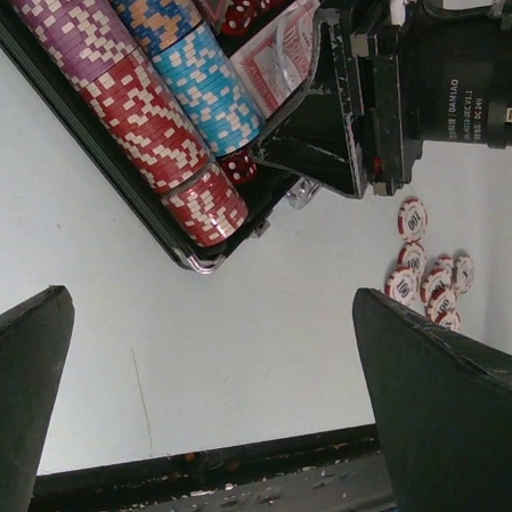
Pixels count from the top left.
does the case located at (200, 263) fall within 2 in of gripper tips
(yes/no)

No.

